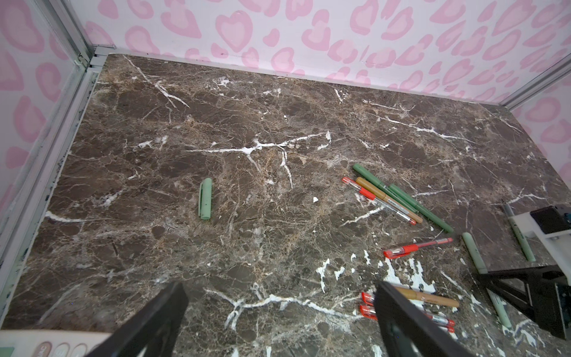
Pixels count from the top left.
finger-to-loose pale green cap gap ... 22.2 cm
